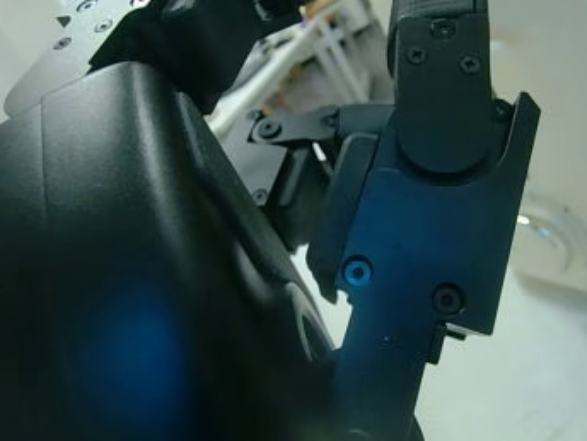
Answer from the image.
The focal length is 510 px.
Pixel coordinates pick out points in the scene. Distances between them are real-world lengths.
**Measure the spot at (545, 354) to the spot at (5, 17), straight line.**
2998mm.

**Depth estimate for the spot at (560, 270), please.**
208mm.

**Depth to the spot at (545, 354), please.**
227mm.

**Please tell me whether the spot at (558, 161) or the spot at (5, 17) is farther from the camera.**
The spot at (5, 17).

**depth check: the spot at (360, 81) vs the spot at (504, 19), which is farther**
The spot at (360, 81).

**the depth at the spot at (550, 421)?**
201mm.

